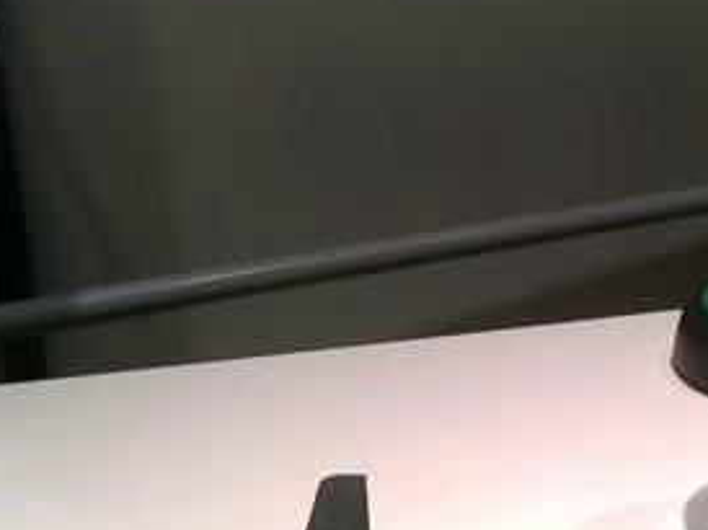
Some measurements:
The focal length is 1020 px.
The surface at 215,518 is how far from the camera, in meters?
That's 0.376 meters.
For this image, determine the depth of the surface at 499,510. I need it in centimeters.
Roughly 36.3 centimeters from the viewpoint.
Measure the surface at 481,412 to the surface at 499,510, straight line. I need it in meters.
Around 0.072 meters, point to point.
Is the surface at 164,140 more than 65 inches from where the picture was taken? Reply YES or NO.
NO
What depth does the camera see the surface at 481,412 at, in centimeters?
Somewhere near 43.0 centimeters.
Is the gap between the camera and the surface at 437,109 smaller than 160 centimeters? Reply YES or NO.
YES
